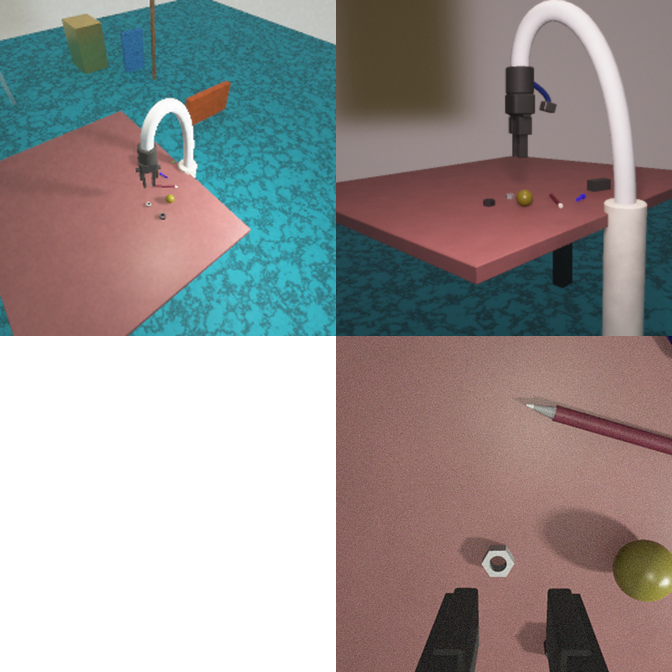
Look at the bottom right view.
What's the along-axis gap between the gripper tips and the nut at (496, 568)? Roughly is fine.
Approximately 10 cm.
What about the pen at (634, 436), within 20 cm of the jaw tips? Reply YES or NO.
YES
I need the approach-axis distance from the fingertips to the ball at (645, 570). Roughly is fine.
7 cm forward.
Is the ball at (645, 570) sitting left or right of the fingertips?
I'd say right.
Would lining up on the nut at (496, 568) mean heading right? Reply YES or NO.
NO
